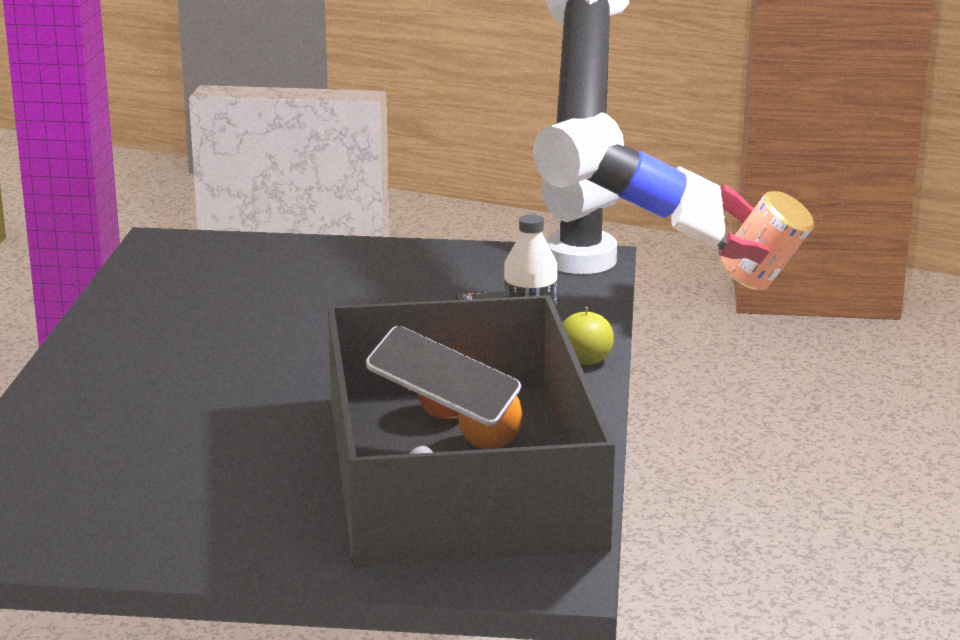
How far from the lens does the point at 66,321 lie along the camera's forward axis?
234.1cm

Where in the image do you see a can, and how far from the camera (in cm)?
(774, 232), 225.4 cm

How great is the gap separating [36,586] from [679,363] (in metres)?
2.562

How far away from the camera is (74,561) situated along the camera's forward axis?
179.8 cm

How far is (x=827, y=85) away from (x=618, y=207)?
3.075 ft

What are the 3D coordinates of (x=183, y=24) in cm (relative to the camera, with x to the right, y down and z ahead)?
(-85.0, -84.7, 518.0)

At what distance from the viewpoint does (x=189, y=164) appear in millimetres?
5350

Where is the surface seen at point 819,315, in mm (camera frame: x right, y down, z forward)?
(826, -11, 4398)

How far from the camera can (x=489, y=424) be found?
6.360ft

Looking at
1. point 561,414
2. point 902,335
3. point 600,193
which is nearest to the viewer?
point 561,414

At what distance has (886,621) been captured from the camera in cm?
317.5

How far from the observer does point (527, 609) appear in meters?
1.721

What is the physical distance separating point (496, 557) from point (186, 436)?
1.432 ft

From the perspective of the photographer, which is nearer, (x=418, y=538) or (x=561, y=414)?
(x=418, y=538)

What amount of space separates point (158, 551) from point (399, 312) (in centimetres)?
43.4

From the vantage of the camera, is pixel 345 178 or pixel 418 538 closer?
pixel 418 538

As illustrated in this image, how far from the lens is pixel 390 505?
5.794ft

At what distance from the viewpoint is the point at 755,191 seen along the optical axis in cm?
428.8
